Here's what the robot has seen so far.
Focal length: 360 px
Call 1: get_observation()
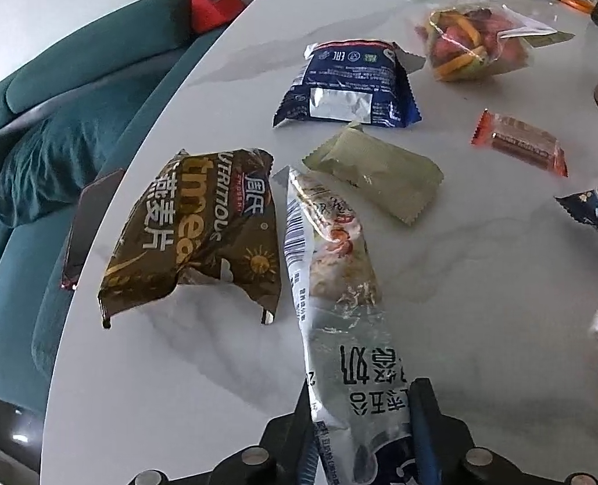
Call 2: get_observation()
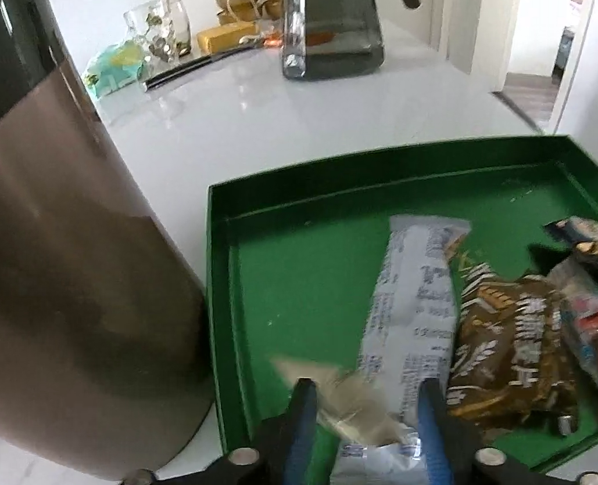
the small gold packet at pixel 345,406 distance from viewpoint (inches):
5
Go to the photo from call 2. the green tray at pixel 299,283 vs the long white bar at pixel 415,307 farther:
green tray
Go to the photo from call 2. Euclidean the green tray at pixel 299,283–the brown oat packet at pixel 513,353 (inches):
5
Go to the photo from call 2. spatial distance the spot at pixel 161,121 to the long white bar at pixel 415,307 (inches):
15
